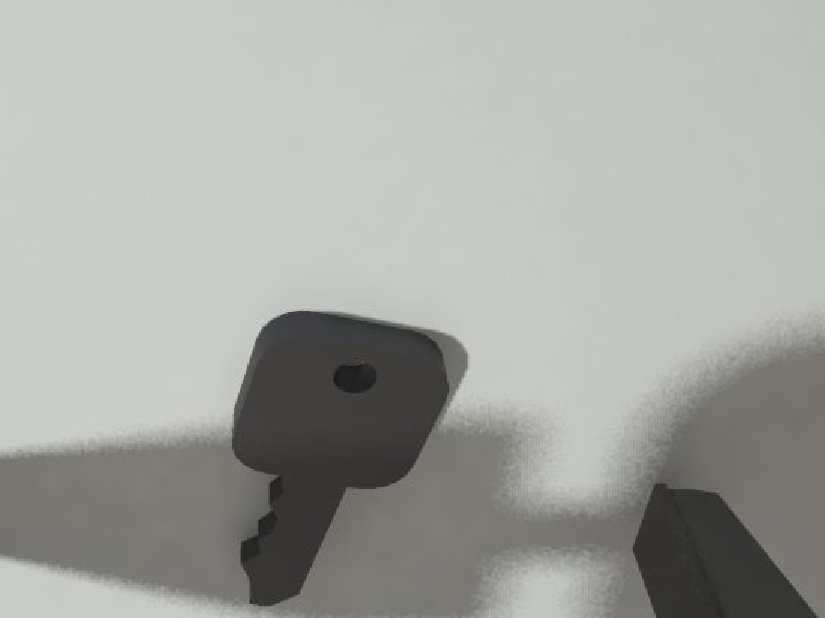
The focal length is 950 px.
[INFO] jaw tip to the key located at (327, 429) distance: 1.5cm
